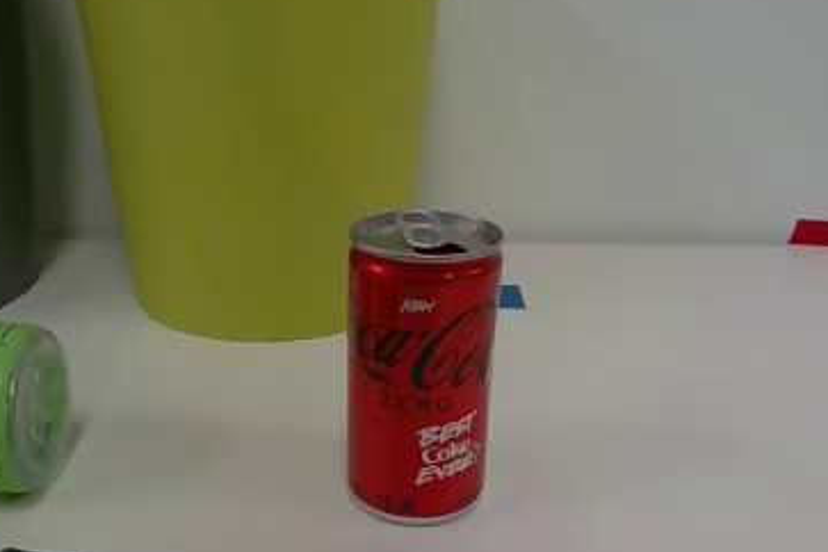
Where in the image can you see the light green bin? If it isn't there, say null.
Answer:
(256, 83)
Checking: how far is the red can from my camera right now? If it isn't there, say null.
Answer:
Roughly 29.6 centimetres
